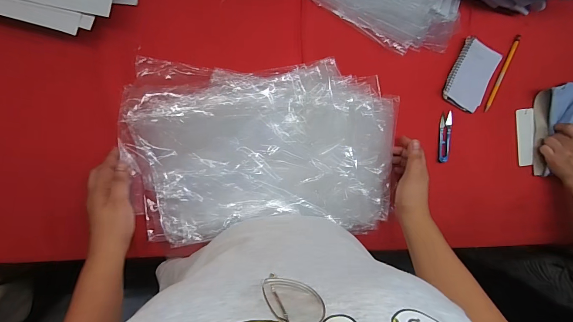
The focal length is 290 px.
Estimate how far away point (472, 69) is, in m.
0.58
